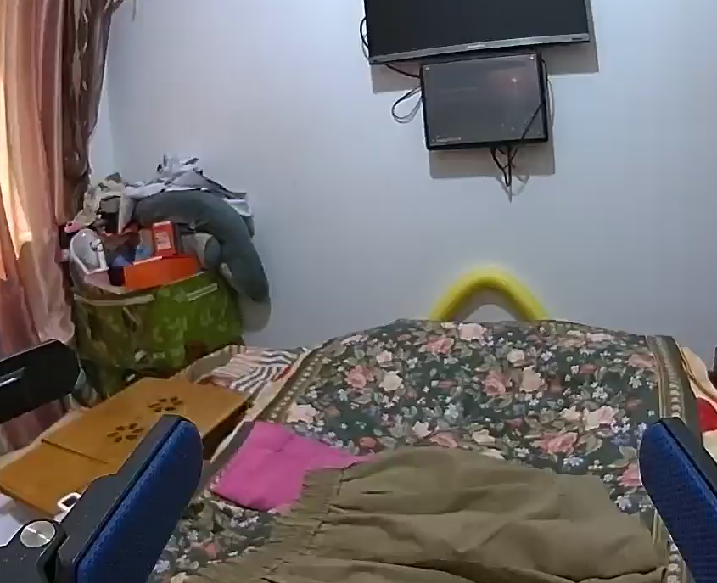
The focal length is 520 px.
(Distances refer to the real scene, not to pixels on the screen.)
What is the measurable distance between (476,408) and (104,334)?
5.050 feet

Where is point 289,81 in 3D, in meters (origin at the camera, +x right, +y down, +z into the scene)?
(-0.271, -0.776, 1.844)

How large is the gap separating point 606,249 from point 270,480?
1.330 meters

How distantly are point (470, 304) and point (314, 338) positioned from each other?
64.8 centimetres

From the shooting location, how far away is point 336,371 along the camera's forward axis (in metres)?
1.017

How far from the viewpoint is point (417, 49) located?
5.151 feet

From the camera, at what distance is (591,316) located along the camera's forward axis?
1649mm

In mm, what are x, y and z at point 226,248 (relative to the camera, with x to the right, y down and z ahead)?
(-498, -160, 1937)

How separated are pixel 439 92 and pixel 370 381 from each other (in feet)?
3.374

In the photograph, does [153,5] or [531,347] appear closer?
[531,347]

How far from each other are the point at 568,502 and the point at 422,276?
1.364 metres

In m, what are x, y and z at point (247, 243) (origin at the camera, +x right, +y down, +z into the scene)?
(-0.426, -0.182, 1.969)

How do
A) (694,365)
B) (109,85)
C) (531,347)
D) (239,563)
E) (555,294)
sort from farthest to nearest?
(109,85), (555,294), (531,347), (694,365), (239,563)

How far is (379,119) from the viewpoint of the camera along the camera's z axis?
1.755 metres

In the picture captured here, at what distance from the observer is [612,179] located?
1.513m

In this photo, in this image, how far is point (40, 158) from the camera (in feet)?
5.972

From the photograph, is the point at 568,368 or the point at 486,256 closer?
the point at 568,368

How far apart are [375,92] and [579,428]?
1.392m

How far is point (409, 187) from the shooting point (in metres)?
1.778

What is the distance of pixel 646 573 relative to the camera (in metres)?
0.359

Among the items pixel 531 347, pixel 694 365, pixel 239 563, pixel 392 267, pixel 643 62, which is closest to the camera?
pixel 239 563

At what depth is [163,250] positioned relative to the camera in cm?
179.3

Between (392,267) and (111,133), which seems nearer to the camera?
(392,267)
